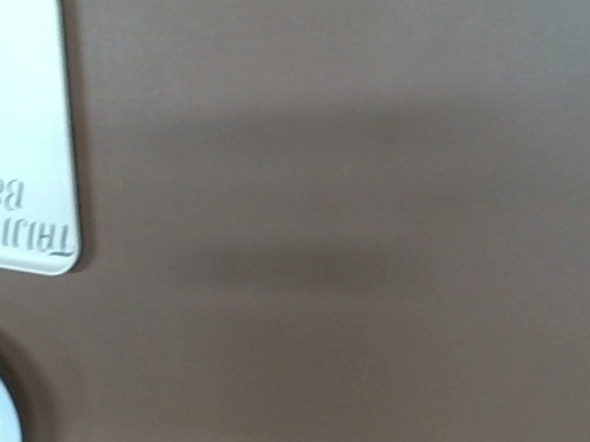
[request] What's the camera's distance to the spot at 174,286? (Unit: centimeters) A rough figure will do. Digits only.
[reply] 56
[request] Tell me the distance between the spot at 436,238 and the spot at 235,270. (Unit: centimeters) A rough figure will do. Digits only.
[reply] 17
[request] How much farther than the spot at 558,143 is the spot at 280,196 from the camera? (Unit: centimeters) A rough figure will do. Digits only.
[reply] 7
[request] What's the distance from my viewpoint to the spot at 436,238? (Unit: centimeters) A rough figure will do. Digits only.
[reply] 48
[request] How far from the spot at 280,196 is the spot at 373,185? (Unit: centimeters) A rough figure will do. Digits only.
[reply] 8
[request] For this image, determine the depth of the spot at 235,270. (Unit: centimeters) A rough figure will do. Digits only.
[reply] 53
[request] In this picture, how far from the camera is the spot at 373,185? (Unit: centimeters) A rough figure will do. Digits only.
[reply] 48
